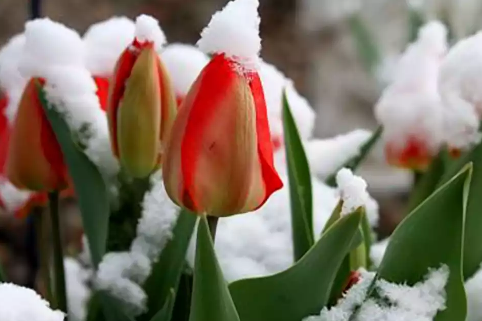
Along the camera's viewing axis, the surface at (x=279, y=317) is 25.8in out.
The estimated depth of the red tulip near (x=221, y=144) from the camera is 23.6in.
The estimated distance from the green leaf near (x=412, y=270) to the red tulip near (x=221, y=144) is 4.3in.
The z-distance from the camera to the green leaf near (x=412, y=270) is 26.3in.
